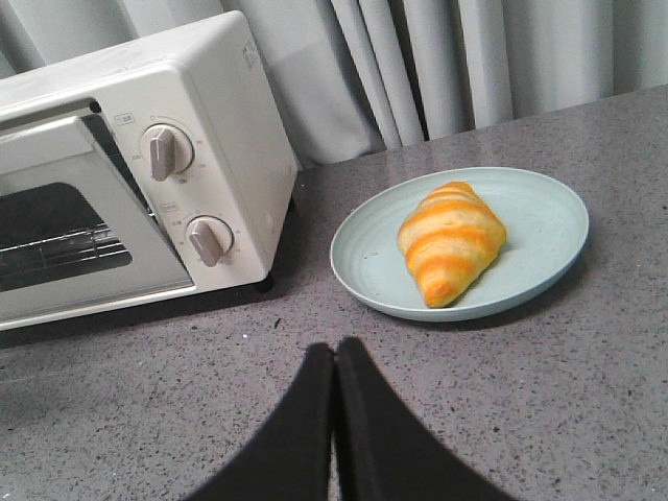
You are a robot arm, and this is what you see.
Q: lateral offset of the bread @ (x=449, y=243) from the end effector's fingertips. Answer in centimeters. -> right by 8.3 centimeters
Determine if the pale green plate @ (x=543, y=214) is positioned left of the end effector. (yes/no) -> no
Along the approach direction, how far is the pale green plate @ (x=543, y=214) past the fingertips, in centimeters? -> 29.9 centimeters
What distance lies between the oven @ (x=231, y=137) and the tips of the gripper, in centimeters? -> 31.7 centimeters
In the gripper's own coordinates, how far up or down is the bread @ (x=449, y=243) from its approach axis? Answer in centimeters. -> down by 6.2 centimeters
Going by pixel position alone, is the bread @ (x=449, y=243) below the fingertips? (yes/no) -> no
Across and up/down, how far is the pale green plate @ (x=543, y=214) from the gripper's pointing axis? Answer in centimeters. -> right by 17.1 centimeters, down by 5.7 centimeters
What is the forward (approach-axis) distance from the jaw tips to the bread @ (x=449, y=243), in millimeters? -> 245 millimeters
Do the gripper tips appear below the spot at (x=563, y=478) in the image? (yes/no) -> no
